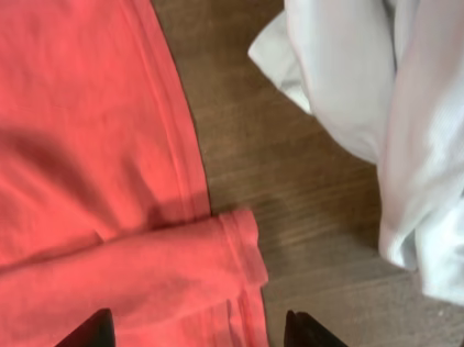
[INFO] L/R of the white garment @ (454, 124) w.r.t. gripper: right
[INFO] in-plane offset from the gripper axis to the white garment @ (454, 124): right: 0.07 meters, then up: 0.05 meters
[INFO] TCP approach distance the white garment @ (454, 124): 0.02 meters
